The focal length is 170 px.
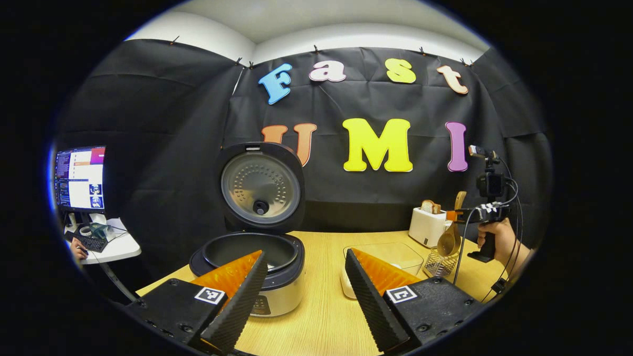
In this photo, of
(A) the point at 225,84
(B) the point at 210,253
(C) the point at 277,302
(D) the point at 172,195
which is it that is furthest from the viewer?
(A) the point at 225,84

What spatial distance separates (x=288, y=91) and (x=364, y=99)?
451 millimetres

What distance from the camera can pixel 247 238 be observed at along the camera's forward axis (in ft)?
1.141

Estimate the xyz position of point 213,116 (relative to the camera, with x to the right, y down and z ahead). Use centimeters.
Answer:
(-63.5, -44.0, 83.3)

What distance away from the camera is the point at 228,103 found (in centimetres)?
90.9

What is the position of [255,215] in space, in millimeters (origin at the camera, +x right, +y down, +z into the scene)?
(-147, 103, 373)

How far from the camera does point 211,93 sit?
2.589 ft

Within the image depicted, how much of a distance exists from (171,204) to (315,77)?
1177 millimetres

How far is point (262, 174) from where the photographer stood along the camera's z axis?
35.6 centimetres

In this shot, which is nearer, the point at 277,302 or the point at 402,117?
the point at 277,302

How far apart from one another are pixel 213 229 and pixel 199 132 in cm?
67.9

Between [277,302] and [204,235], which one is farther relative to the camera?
[204,235]

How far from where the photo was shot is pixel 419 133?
689mm

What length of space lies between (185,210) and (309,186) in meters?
0.728

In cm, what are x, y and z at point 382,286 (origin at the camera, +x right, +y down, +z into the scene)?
(4.1, 7.4, 7.5)

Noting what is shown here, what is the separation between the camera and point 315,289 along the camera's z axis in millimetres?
331

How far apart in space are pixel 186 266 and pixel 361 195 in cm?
78.5

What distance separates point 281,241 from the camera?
1.126 feet

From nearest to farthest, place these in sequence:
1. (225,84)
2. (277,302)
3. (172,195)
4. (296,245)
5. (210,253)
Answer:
1. (277,302)
2. (210,253)
3. (296,245)
4. (172,195)
5. (225,84)

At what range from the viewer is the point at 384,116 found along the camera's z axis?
0.735 metres

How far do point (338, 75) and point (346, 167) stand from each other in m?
0.621

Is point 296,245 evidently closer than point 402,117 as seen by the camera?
Yes

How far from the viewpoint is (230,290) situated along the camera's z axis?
6.8 cm
